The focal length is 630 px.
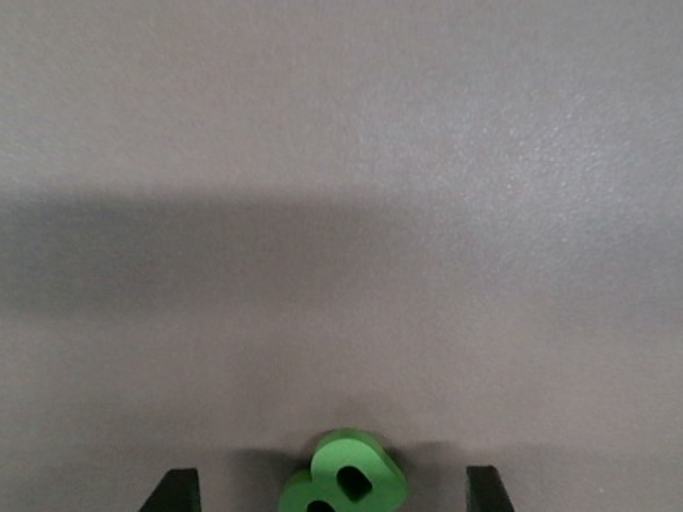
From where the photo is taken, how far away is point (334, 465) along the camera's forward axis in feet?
0.528

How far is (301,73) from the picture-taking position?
0.161m

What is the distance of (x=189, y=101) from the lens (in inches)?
6.38

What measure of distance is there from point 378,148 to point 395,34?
0.029 metres

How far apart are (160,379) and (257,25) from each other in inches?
3.74

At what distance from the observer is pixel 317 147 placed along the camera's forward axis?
16.2 centimetres

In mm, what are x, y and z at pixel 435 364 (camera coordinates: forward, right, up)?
(166, 25, -29)

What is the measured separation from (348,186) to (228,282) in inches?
1.57

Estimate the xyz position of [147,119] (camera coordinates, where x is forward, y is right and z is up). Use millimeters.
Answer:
(162, -49, 35)

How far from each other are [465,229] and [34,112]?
0.114 m

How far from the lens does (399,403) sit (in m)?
0.167

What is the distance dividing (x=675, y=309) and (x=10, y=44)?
186 millimetres

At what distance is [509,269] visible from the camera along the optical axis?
0.164 metres

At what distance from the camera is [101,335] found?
16.7 centimetres

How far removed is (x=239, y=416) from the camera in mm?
168

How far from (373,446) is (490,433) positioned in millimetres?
32

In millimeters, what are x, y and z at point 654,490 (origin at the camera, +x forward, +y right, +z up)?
(168, 86, -65)

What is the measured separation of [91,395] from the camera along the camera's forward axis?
0.168 metres
